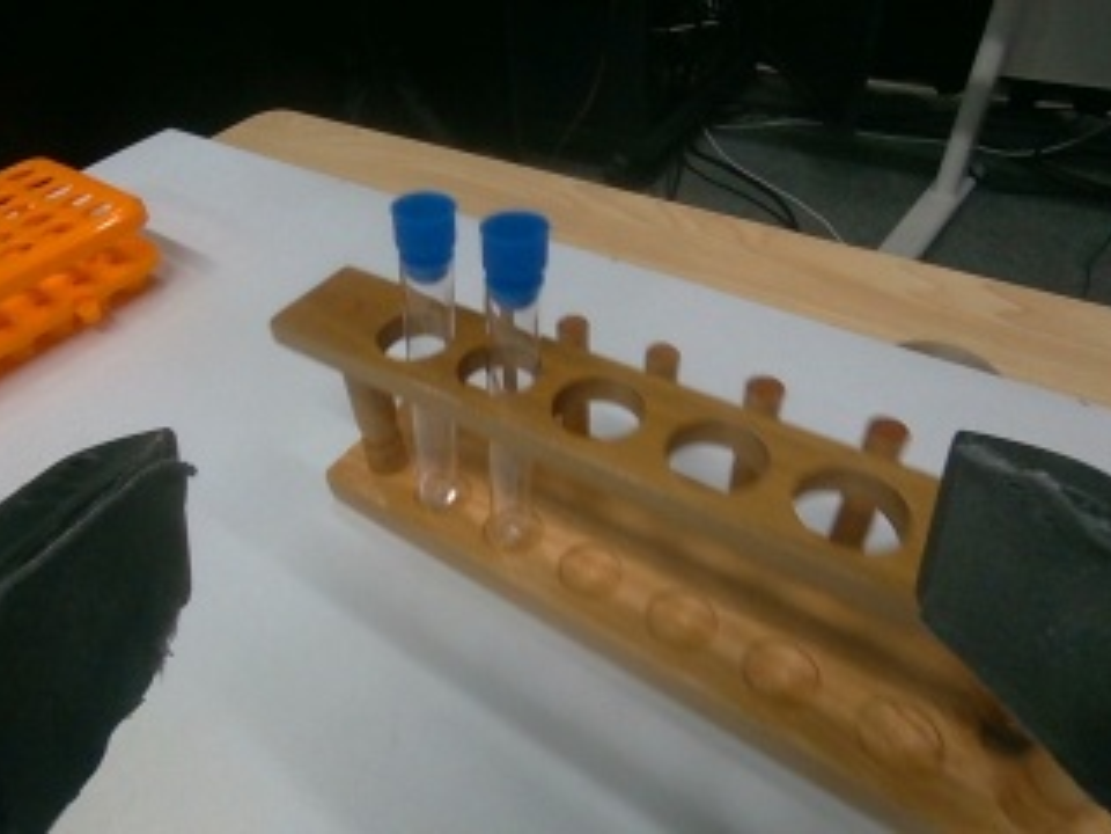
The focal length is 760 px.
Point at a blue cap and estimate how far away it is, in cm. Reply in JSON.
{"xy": [515, 231], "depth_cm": 17.2}
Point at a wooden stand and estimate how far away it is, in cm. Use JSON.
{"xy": [744, 595], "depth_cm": 22.1}
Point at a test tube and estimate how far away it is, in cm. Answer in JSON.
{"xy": [421, 210], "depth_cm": 18.6}
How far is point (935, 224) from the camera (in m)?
1.401
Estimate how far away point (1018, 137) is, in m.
1.613
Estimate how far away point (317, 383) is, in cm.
34.1
